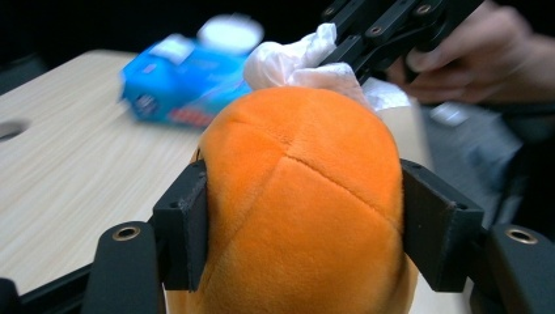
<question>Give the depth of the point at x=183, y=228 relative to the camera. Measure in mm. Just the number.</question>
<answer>68</answer>
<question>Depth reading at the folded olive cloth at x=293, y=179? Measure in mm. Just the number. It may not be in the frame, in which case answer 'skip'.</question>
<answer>skip</answer>
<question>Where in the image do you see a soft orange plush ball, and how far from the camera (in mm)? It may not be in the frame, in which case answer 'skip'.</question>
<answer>x=308, y=209, 76 mm</answer>
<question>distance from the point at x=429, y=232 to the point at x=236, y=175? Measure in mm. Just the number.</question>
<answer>55</answer>
